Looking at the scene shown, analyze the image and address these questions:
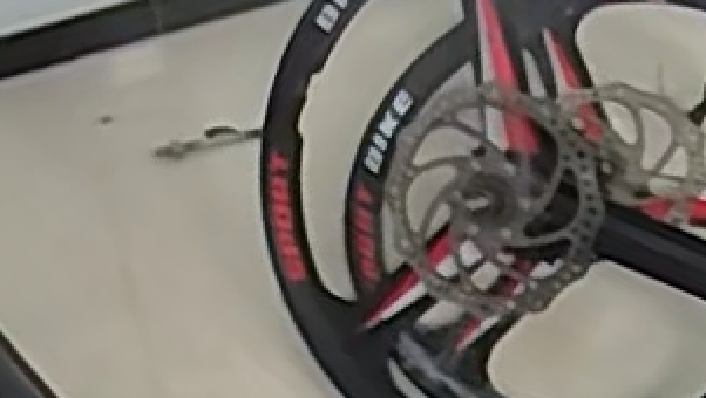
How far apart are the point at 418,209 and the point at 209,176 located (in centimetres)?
26.1

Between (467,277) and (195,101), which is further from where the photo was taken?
(195,101)

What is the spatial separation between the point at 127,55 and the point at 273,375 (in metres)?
0.319

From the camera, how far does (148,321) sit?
112.5cm

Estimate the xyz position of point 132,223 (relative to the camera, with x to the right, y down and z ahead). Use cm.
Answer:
(-18.0, 2.0, 115.3)

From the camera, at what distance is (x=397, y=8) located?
124.9cm

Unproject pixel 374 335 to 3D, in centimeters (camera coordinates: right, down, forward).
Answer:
(1.6, 10.2, 105.2)

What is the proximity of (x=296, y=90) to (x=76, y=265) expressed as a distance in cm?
25.2

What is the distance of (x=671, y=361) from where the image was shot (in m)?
1.149

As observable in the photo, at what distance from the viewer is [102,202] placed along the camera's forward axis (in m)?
1.168

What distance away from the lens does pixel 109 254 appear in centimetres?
114.9

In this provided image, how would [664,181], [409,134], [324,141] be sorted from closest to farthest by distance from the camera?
1. [409,134]
2. [664,181]
3. [324,141]

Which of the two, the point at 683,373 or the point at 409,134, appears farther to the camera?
the point at 683,373

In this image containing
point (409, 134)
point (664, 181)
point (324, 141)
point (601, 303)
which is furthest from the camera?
point (324, 141)

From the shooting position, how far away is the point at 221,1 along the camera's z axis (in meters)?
1.202

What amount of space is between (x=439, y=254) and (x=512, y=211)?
68 millimetres

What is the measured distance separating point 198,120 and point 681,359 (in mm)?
445

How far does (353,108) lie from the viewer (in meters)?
1.292

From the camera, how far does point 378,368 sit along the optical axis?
41.29 inches

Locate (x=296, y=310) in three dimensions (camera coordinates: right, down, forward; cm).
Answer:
(-4.3, 8.5, 107.3)

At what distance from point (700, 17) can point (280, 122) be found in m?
0.356

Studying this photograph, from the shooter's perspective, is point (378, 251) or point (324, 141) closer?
point (378, 251)

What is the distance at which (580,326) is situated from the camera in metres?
1.172
